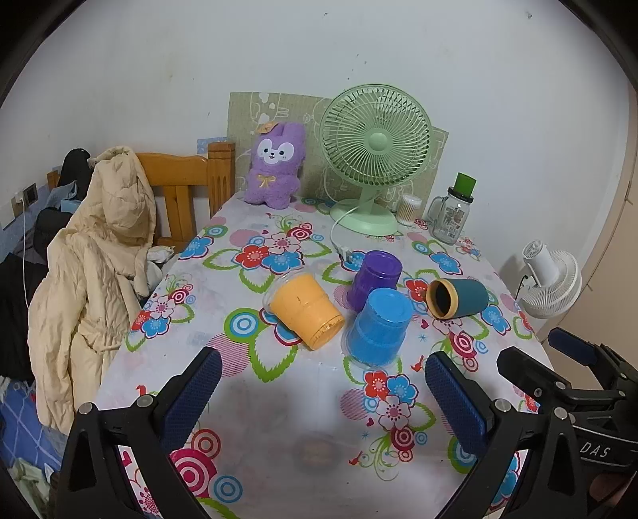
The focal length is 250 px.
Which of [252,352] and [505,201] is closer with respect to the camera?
[252,352]

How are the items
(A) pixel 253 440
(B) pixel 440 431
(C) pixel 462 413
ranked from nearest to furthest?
1. (C) pixel 462 413
2. (A) pixel 253 440
3. (B) pixel 440 431

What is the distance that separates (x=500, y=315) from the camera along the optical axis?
0.390 meters

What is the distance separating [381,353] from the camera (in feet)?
0.853

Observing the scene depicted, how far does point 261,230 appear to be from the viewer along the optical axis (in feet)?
1.606

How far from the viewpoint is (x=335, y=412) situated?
22.9 cm

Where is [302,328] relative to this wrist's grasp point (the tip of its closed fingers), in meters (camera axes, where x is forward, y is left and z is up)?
(0.135, 0.021, -0.021)

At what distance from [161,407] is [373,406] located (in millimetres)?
229

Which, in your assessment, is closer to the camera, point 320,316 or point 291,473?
point 291,473

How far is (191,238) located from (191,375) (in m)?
0.753

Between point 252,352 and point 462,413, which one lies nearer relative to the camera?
point 462,413

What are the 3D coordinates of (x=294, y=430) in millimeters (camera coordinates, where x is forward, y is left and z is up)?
(207, 26, -149)

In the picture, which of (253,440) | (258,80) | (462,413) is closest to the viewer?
(462,413)

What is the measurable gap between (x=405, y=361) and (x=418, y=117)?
41.4 centimetres

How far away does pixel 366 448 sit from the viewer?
0.199 m

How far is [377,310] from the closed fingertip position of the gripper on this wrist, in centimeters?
12.6

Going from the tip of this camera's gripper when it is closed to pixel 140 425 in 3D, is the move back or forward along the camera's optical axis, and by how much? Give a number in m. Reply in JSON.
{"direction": "back", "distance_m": 0.080}

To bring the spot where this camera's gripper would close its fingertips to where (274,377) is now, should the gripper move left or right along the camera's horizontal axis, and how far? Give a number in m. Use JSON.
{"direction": "left", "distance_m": 0.051}

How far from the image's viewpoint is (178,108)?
483mm

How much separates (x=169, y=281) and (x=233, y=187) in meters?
0.394

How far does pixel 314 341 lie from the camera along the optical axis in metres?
0.263

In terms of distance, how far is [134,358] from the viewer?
0.221 metres

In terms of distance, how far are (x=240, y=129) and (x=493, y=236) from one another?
0.891m

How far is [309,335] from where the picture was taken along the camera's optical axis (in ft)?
0.861

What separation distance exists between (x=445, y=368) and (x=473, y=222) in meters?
0.787

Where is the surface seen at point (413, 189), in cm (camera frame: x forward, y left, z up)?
(64.4, -27.0, 25.9)

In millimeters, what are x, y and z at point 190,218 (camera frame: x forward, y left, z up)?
(673, 409, 187)
